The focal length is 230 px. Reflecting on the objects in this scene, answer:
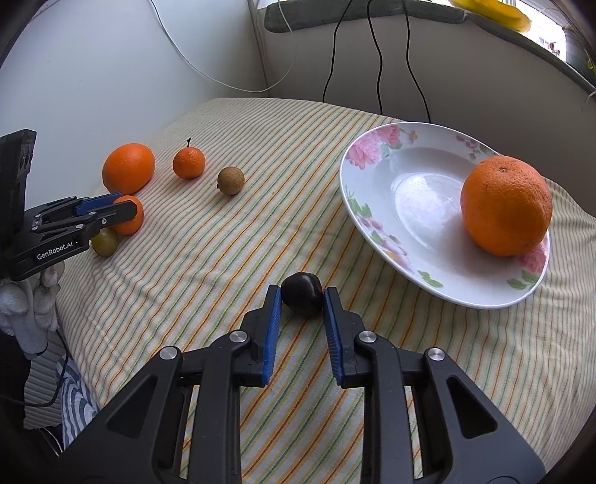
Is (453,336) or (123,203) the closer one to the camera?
(453,336)

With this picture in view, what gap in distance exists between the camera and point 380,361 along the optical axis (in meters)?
0.062

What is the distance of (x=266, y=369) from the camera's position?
66 mm

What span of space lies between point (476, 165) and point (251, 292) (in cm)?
21.9

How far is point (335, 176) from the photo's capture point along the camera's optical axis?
0.637ft

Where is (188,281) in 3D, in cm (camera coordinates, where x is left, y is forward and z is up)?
(7.9, 14.7, -3.3)

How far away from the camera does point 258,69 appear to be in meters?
0.464

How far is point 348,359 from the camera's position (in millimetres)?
69

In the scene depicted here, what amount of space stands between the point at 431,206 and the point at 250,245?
14.0 centimetres

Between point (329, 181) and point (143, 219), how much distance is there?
18.9cm

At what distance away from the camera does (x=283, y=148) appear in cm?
23.2

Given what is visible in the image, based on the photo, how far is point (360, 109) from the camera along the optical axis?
407 millimetres

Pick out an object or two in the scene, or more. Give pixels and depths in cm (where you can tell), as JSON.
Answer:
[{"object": "flowered plate", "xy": [376, 164], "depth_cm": 16.8}, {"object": "orange", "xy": [506, 206]}, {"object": "dark plum", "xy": [302, 294], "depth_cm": 11.2}]

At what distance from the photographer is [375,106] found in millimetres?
384

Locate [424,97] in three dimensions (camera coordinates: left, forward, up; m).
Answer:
(-0.234, 0.324, 0.257)

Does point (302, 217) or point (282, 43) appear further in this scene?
point (282, 43)

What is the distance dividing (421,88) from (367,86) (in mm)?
105

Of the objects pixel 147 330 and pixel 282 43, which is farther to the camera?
pixel 282 43
